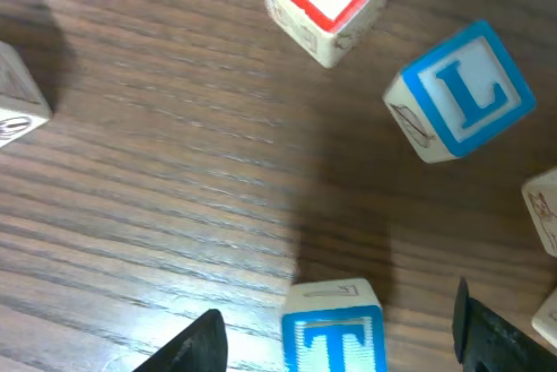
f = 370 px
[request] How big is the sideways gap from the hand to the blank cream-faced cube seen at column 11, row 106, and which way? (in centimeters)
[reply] left by 10.0 cm
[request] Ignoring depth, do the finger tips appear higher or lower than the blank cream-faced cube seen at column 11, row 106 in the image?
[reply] lower
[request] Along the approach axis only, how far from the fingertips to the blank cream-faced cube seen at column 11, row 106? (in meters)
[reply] 0.043 m
